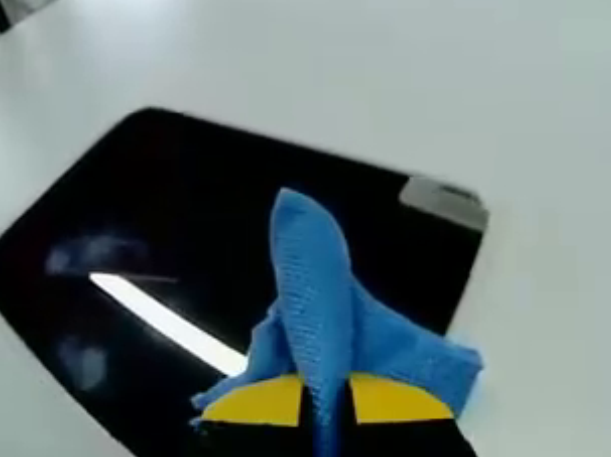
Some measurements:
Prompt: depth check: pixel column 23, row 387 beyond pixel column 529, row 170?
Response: nope

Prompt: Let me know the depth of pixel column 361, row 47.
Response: Maybe 286 mm.

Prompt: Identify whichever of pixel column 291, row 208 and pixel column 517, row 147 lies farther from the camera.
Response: Pixel column 517, row 147 is farther.

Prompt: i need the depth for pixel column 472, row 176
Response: It's roughly 190 mm from the lens.

